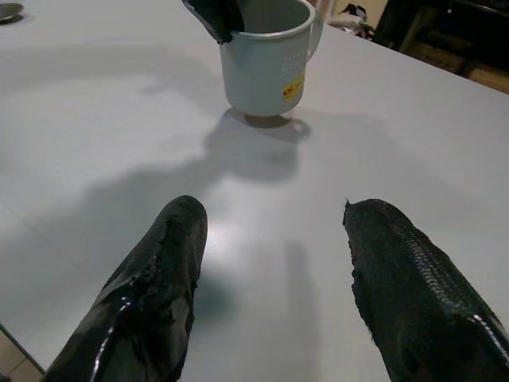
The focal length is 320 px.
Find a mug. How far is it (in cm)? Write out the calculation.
Pixel: (264, 59)
Endpoints: (229, 42), (304, 66)
Apparent span = sqrt((304 - 229)**2 + (66 - 42)**2) = 79 px
True span ~ 6.6 cm
Distance = focal length * true span / apparent span = 320 * 6.6 / 79 = 26.7 cm
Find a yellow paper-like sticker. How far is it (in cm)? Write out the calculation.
Pixel: (290, 91)
Endpoints: (283, 98), (304, 77)
Apparent span = sqrt((304 - 283)**2 + (98 - 77)**2) = 30 px
True span ~ 2.7 cm
Distance = focal length * true span / apparent span = 320 * 2.7 / 30 = 28.8 cm
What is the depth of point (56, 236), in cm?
22.1
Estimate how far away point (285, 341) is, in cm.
18.5
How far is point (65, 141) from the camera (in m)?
0.285
